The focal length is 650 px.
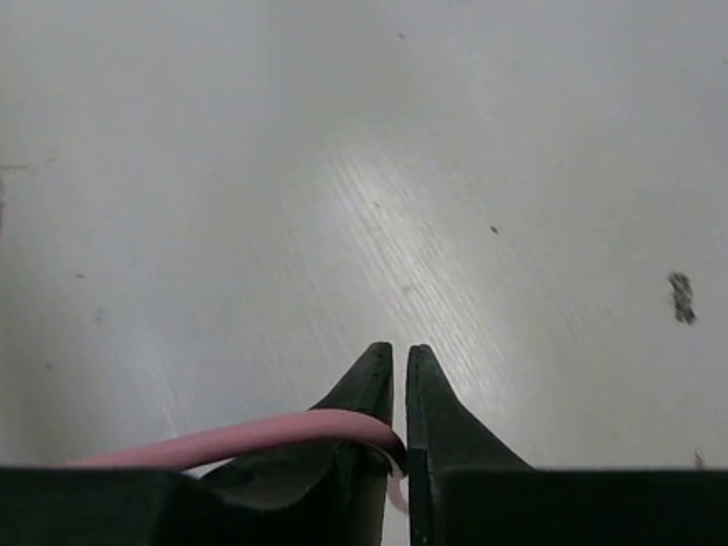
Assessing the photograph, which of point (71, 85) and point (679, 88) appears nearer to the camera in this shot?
point (679, 88)

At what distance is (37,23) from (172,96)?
131 mm

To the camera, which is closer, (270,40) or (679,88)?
(679,88)

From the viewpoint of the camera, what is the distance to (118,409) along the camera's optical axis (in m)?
0.38

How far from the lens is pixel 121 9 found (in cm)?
47.7

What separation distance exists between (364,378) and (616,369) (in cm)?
25.7

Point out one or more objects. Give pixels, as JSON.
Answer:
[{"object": "thin pink cable", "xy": [245, 437]}]

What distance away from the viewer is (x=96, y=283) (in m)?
0.41

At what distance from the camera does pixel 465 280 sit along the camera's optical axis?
1.204 ft

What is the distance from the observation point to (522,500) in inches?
1.30

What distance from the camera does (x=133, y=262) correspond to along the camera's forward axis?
0.41m

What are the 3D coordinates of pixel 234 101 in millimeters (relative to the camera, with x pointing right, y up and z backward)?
(-84, 112, -434)

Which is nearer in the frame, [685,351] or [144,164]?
[685,351]

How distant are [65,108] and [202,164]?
0.11 meters

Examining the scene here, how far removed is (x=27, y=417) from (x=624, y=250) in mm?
357

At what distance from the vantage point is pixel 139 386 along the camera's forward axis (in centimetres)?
38.6

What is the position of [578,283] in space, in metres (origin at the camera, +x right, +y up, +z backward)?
(0.120, -0.006, -0.354)

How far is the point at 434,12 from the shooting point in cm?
42.7
